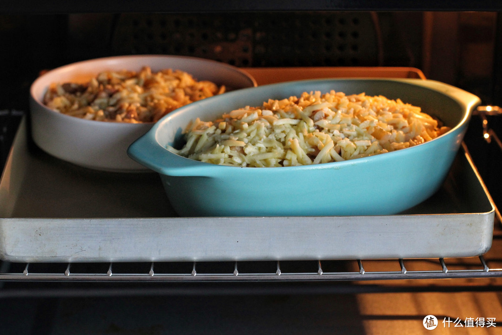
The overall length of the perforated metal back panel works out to 29 cm.
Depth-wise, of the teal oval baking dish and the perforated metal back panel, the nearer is the teal oval baking dish.
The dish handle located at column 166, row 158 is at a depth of 54 cm.
